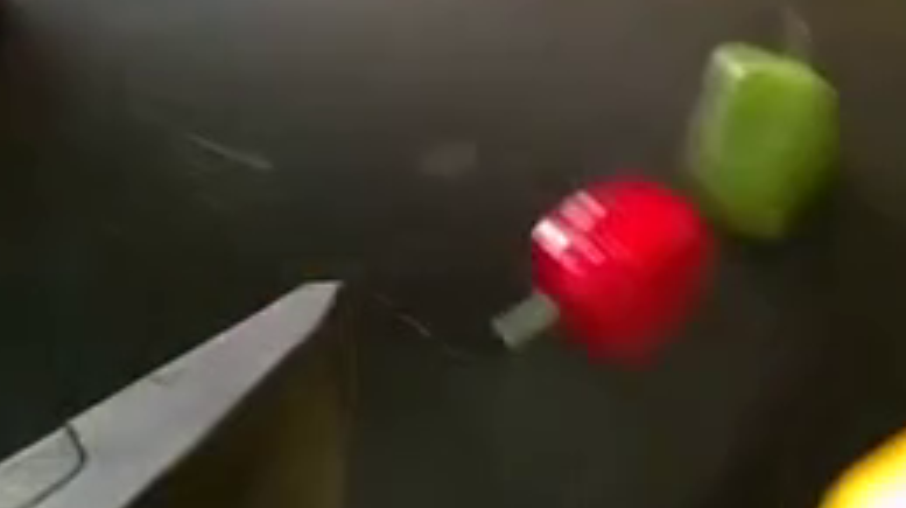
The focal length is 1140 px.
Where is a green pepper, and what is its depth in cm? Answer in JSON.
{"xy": [767, 134], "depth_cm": 23.3}
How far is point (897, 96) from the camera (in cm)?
26.0
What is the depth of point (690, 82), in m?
0.27
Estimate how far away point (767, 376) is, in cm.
22.7
